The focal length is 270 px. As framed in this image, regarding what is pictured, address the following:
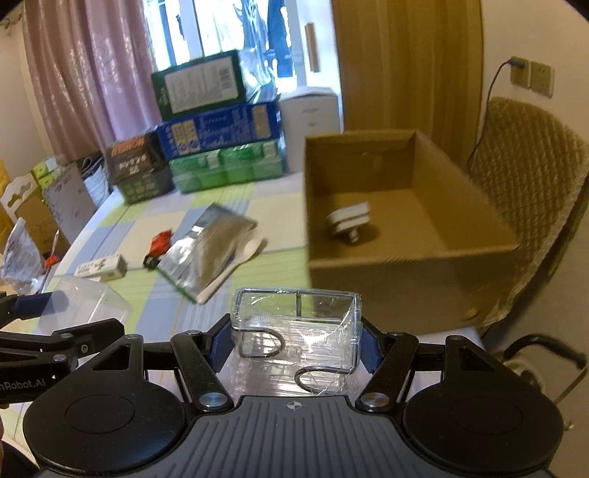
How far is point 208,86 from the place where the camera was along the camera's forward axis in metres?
0.477

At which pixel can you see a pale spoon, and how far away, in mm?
[236,263], 433 mm

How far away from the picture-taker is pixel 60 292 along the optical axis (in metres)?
0.158

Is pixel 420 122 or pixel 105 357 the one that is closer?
pixel 105 357

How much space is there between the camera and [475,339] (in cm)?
27.1

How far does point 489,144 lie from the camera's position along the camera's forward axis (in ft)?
2.053

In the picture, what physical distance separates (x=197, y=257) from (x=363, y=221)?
0.254m

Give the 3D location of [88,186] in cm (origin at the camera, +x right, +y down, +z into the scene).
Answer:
(-120.0, -39.8, 125.6)

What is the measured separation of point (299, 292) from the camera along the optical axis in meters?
0.143

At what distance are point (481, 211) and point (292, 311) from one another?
26.7 cm

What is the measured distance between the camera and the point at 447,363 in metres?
0.066

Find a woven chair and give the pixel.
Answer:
[529, 184]

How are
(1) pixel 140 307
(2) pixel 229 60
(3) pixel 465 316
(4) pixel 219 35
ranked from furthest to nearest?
(4) pixel 219 35, (2) pixel 229 60, (1) pixel 140 307, (3) pixel 465 316

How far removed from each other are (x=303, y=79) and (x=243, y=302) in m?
1.620

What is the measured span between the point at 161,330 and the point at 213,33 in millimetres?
2074

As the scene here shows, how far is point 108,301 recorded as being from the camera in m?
0.149

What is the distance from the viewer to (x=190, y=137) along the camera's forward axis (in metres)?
0.553

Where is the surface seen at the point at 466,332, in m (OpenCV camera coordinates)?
(0.211, 0.095, 0.280)

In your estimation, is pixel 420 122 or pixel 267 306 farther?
pixel 420 122
